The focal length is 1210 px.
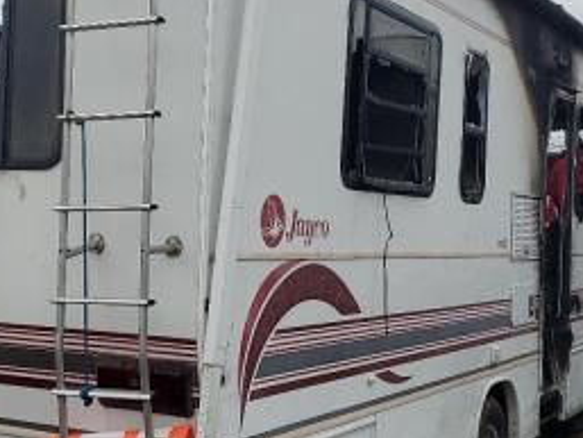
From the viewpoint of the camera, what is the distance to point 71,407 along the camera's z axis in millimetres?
3836

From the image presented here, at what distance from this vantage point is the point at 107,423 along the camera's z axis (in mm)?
3760

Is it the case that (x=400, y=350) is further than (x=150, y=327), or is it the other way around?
(x=400, y=350)

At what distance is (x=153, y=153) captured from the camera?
3641 mm

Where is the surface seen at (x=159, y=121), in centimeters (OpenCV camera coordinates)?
(-41, -30, 372)

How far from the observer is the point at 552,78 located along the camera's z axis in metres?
7.12

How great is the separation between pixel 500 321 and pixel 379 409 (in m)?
1.70

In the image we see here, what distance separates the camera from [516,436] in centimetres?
668

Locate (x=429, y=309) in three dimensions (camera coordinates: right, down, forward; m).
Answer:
(0.59, 0.39, 5.31)

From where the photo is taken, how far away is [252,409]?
3.85 metres

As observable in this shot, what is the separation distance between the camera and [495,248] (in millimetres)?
6161

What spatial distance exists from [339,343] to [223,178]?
1002mm

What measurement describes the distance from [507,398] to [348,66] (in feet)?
9.16

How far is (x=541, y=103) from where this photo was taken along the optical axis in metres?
6.87

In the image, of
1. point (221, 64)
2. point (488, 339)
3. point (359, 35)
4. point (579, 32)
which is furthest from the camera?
point (579, 32)

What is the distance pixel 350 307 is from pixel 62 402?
1.26m

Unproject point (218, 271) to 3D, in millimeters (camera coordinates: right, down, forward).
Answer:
(-219, 157, 3639)

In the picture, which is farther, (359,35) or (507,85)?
(507,85)

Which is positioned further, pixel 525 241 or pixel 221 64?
pixel 525 241

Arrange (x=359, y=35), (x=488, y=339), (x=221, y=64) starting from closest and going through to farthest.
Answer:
(x=221, y=64) < (x=359, y=35) < (x=488, y=339)

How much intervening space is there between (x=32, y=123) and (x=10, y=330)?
2.26ft

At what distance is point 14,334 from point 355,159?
140 cm

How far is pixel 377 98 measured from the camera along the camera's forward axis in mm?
4684
